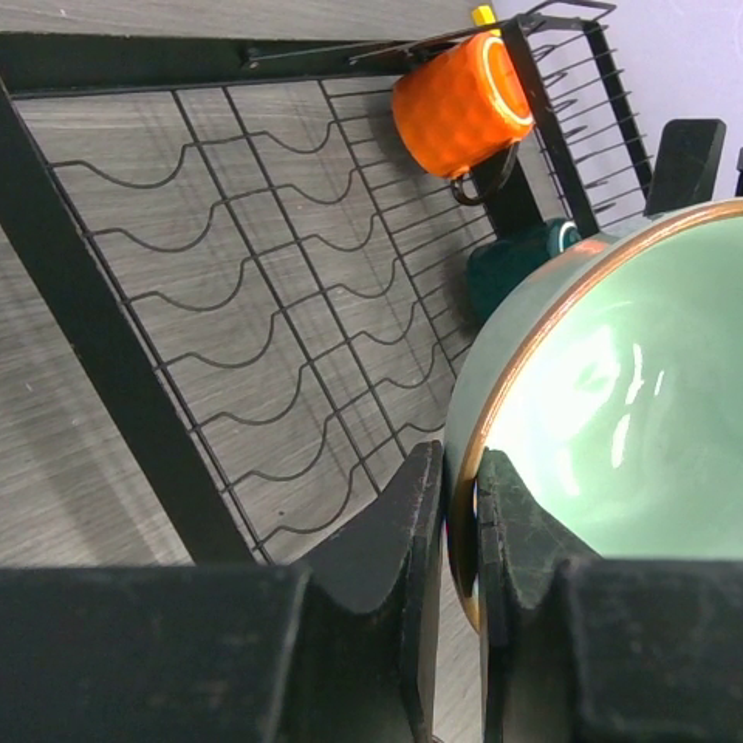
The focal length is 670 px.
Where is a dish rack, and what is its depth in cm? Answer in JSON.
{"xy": [242, 240], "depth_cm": 40.3}
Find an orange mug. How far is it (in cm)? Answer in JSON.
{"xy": [460, 99], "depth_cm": 49.7}
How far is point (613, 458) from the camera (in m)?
0.178
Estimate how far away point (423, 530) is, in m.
0.094
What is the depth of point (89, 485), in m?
0.315
